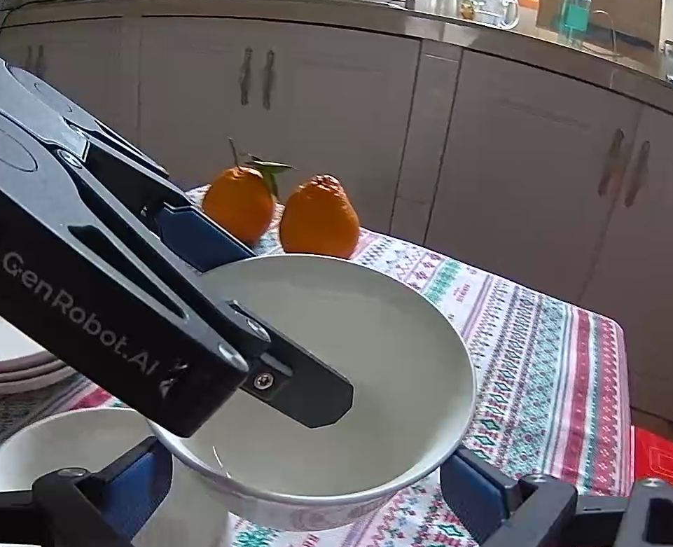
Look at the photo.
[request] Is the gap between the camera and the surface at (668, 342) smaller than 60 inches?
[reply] Yes.
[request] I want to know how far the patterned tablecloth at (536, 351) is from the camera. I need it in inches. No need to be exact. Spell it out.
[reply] Eighteen inches.
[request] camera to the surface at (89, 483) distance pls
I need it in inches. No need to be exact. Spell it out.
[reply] Four inches.
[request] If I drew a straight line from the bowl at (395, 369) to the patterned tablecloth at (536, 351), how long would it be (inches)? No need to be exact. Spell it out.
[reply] Thirteen inches.
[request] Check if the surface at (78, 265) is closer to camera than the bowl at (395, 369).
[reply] Yes.
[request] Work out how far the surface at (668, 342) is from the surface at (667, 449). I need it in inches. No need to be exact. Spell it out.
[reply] Thirty-two inches.
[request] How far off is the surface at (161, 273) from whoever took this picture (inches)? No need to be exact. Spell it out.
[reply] Four inches.
